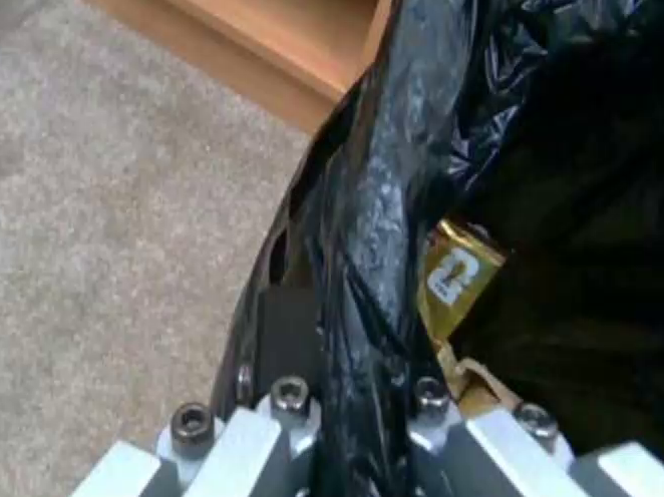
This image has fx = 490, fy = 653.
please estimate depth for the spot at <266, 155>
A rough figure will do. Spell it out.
Five hundred forty-nine millimetres.
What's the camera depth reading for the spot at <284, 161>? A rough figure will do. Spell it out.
Five hundred fifty-one millimetres.
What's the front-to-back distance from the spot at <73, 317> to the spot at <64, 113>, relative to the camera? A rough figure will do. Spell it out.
One hundred two millimetres.
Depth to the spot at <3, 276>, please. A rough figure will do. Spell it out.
Three hundred eighty millimetres.
